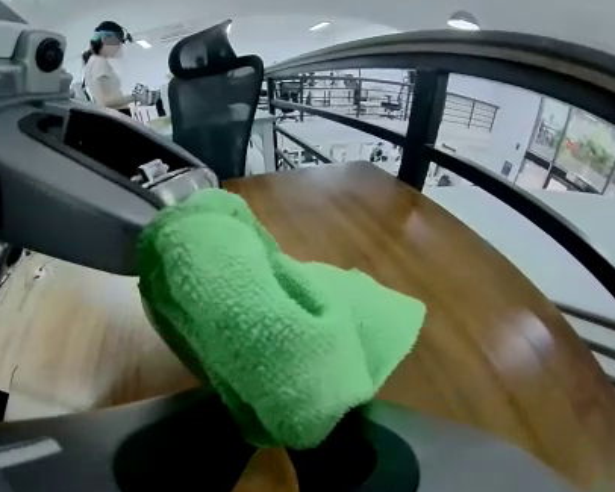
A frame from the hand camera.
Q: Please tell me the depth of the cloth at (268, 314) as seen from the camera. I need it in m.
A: It's roughly 0.064 m from the lens.
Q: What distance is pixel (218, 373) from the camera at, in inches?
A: Roughly 2.4 in.
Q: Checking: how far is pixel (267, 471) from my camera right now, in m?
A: It's roughly 0.100 m from the lens.
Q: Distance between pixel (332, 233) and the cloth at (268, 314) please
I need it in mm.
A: They're about 235 mm apart.
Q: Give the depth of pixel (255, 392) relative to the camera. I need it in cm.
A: About 5.9 cm.
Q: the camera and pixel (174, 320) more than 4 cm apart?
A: yes
